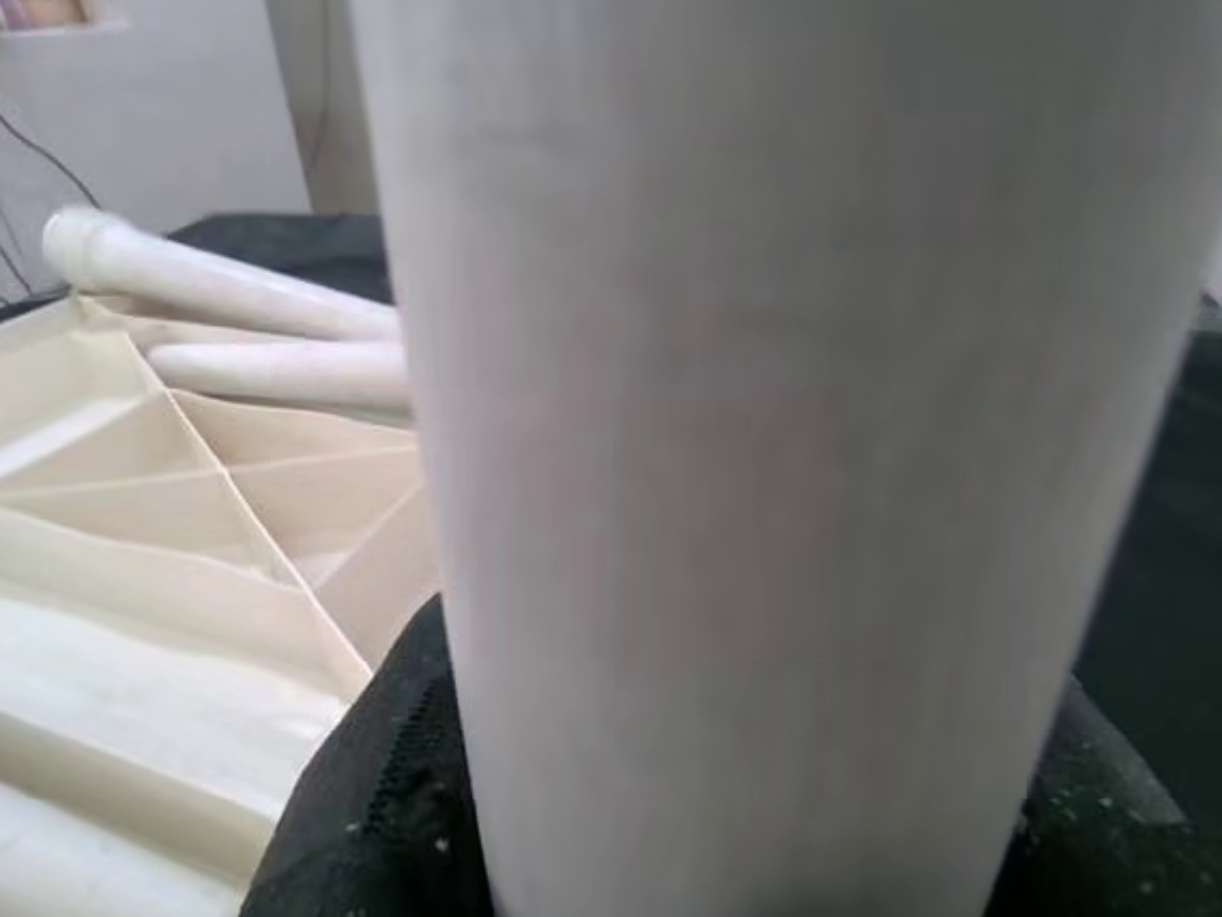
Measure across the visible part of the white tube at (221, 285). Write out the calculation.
True size ≈ 3.0 cm
Endpoints: (210, 319), (230, 259)
Size in pixels = √((230 − 210)² + (319 − 259)²) = 63 px
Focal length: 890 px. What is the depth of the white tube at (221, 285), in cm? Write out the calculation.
Distance = focal length × true size / size in pixels = 890 × 3.0 / 63 = 42.4 cm
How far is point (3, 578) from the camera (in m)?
0.31
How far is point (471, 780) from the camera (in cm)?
6.2
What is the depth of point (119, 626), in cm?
28.6
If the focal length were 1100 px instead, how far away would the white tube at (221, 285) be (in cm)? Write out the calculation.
Distance = focal length × true size / size in pixels = 1100 × 3.0 / 63 = 52.4 cm
